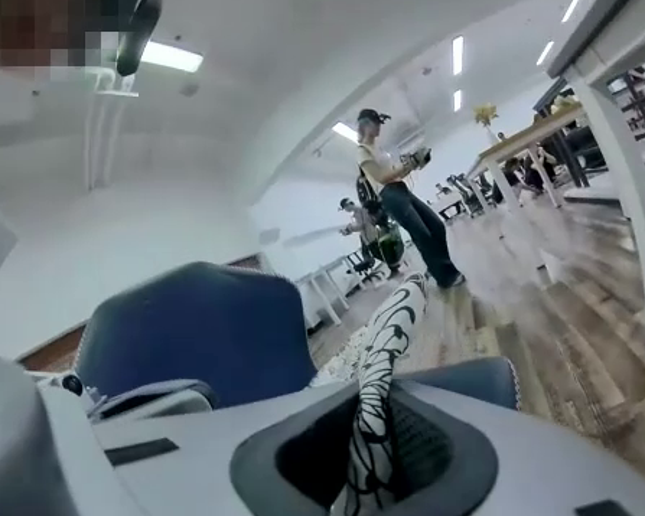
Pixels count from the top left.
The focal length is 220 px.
**Question:** Report the depth value at point (x=247, y=170).
**Answer:** 3.1 m, roughly.

**Question:** Estimate the distance from the camera to point (x=475, y=278).
**Answer:** Depth: 1.4 m.

**Question:** depth from camera for point (x=514, y=355)
**Answer:** 0.6 m or so.

**Question:** Estimate how far from the lens point (x=263, y=251) is.
**Answer:** 3.3 m or so.

**Question:** Is point (x=423, y=152) more distant from the camera than 1 m? Return a boolean.
**Answer:** True

**Question:** camera distance: point (x=300, y=221) less than point (x=283, y=152)? Return a boolean.
**Answer:** False

**Question:** how far apart point (x=475, y=278) and point (x=423, y=152)
**Answer:** My estimate is 1.0 m.

